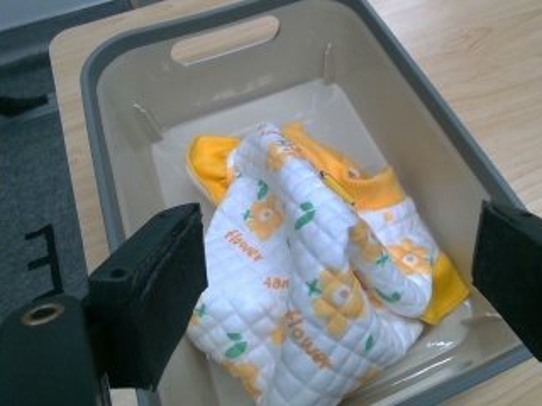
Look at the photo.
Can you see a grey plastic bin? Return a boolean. true
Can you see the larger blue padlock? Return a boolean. false
